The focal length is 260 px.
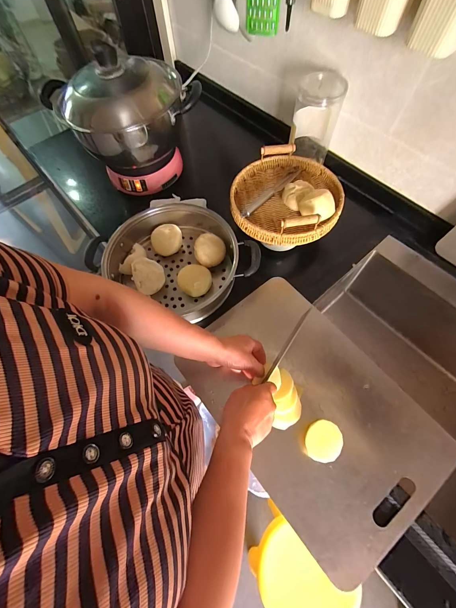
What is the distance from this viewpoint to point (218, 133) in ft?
3.133

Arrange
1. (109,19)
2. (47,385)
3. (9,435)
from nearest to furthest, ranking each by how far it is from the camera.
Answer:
(9,435)
(47,385)
(109,19)

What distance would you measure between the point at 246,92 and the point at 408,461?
3.216ft

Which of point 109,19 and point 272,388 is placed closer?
point 272,388

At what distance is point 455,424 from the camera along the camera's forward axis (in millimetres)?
600

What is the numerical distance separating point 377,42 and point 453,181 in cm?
29.7

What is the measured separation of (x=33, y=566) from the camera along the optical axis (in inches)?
4.93

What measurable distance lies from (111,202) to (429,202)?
103.6 centimetres

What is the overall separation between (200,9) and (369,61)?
54.2 centimetres

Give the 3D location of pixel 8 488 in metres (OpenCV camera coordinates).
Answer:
(-0.113, 0.095, 0.129)

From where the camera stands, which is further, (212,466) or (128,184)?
(128,184)

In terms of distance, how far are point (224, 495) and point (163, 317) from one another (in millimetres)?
223

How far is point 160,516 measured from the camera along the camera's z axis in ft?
0.645

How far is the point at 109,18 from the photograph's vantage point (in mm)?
1342

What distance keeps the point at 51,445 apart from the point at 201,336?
245 millimetres

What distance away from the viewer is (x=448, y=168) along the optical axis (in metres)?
0.518

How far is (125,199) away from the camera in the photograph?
1.032 meters

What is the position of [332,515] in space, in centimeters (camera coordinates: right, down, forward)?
(16.3, 33.1, 40.2)

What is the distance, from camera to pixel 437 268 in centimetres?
56.9

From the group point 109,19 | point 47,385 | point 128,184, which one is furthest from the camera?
point 109,19

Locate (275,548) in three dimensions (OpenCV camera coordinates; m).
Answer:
(0.139, 0.727, 0.757)

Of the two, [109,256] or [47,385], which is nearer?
[47,385]

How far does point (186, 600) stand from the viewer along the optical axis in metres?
0.212
